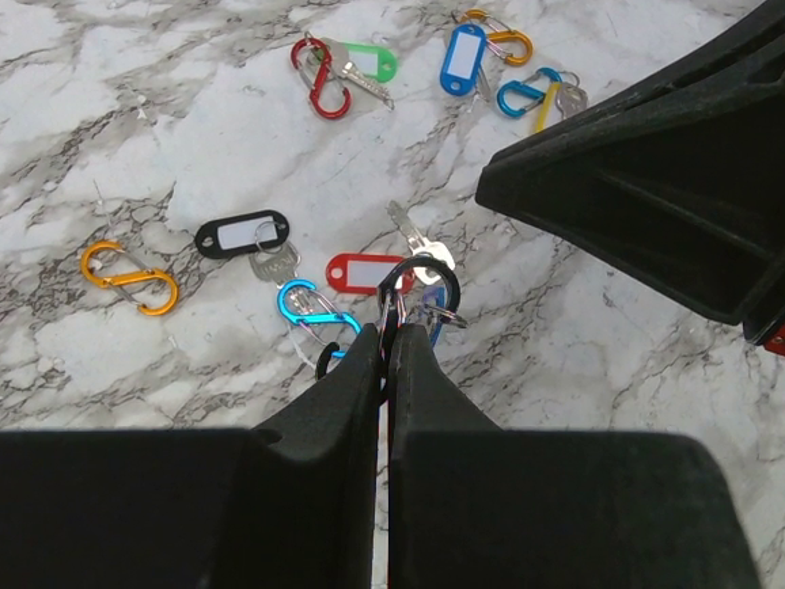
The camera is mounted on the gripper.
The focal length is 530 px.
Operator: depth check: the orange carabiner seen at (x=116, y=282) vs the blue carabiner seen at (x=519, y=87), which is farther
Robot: The more distant is the blue carabiner.
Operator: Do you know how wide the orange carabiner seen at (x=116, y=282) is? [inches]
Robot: Around 0.8 inches, I'd say.
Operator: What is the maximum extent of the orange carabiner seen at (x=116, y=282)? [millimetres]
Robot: 53 millimetres, roughly.
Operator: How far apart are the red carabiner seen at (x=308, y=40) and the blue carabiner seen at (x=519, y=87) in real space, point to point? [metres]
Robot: Estimated: 0.132 metres.
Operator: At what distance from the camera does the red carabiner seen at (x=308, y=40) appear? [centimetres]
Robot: The red carabiner seen at (x=308, y=40) sits about 31.1 centimetres away.
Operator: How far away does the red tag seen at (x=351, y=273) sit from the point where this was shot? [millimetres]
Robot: The red tag seen at (x=351, y=273) sits about 291 millimetres away.
